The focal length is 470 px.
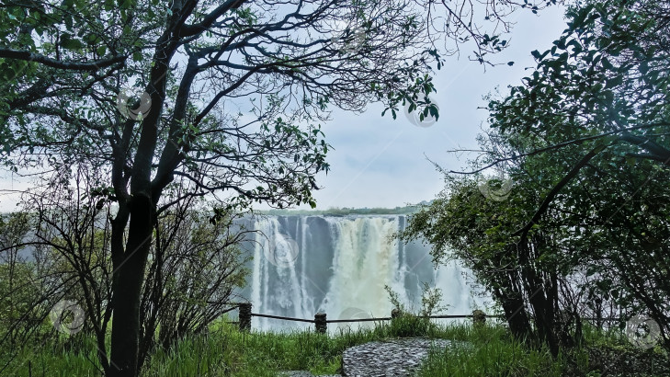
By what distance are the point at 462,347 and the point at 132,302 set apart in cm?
412

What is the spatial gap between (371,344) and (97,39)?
6516mm

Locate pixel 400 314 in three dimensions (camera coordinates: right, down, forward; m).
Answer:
(1.31, 2.53, 9.50)

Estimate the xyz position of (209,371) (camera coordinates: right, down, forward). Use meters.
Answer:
(-1.52, 2.22, 5.70)

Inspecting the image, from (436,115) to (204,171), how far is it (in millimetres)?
2520

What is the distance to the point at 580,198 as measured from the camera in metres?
3.97

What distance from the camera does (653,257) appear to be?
386 cm

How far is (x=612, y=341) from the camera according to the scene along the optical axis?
18.4 feet

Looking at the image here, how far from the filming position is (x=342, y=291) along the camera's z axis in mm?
19623

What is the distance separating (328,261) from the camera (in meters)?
19.6

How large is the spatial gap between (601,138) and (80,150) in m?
4.56

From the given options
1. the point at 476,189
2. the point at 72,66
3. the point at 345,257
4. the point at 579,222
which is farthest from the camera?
the point at 345,257

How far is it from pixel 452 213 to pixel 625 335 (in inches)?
95.2

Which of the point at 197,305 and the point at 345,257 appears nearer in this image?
the point at 197,305

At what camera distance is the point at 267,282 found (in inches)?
744

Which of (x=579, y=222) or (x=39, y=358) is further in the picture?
(x=39, y=358)

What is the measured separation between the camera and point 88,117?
183 inches

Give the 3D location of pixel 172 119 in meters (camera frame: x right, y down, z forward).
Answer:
(-1.48, -0.63, 4.32)

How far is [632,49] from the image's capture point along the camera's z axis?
120 inches

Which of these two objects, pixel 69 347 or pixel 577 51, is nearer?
pixel 577 51

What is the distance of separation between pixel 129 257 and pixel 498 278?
470 centimetres

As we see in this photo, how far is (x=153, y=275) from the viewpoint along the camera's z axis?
18.4ft

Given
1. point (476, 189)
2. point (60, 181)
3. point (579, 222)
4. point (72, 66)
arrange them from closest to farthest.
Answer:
point (72, 66), point (579, 222), point (60, 181), point (476, 189)
